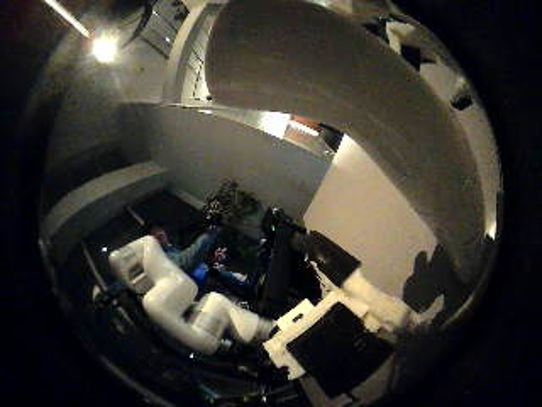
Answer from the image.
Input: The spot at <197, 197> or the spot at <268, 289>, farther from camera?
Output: spot at <197, 197>
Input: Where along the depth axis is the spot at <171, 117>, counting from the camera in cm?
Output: 186
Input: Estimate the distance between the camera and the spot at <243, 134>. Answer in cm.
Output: 175
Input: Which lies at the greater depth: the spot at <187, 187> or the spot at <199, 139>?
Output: spot at <187, 187>
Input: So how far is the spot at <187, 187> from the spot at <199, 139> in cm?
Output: 108
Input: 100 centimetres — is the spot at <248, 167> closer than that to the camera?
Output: No.
